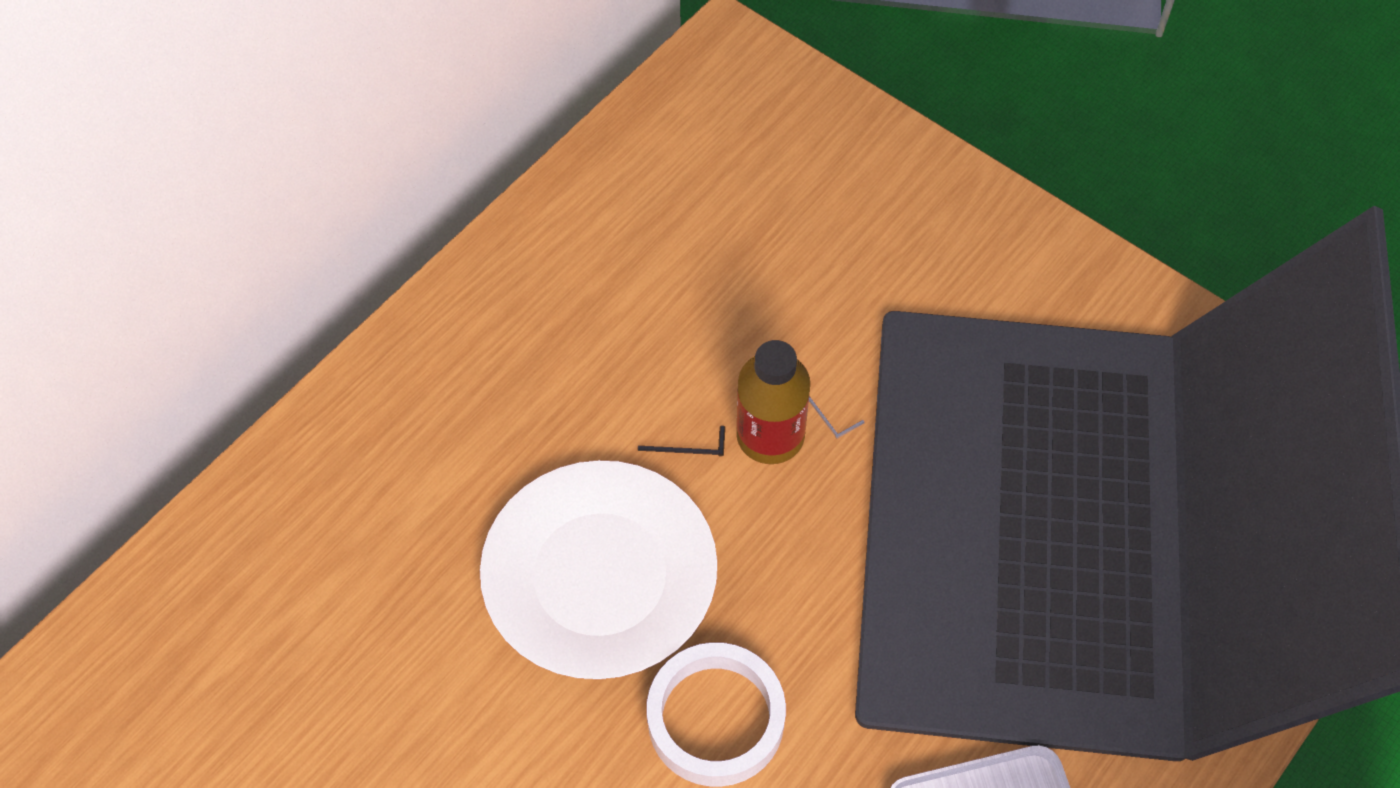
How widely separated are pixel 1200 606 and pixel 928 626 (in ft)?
0.632

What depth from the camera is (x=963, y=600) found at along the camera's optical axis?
1238 mm

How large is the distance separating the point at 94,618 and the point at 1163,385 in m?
0.823

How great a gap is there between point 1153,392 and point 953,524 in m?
0.198

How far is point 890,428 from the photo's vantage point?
1.308 metres

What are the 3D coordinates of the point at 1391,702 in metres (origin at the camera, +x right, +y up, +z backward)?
(0.855, -0.382, -2.112)

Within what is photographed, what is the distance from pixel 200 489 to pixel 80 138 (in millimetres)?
321

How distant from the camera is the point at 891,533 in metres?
1.264

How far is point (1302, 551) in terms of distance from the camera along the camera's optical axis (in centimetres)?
113.6

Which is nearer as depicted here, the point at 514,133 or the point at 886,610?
the point at 886,610

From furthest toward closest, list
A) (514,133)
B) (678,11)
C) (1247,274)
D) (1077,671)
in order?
(1247,274) > (678,11) > (514,133) > (1077,671)

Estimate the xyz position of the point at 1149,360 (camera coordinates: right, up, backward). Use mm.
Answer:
(352, 26, -1336)

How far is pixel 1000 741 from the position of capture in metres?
1.193

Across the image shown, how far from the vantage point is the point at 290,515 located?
1.286 meters

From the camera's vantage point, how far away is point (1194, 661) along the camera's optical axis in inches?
47.30

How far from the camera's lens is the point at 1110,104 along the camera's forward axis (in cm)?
257.3

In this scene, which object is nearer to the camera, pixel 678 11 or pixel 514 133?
pixel 514 133
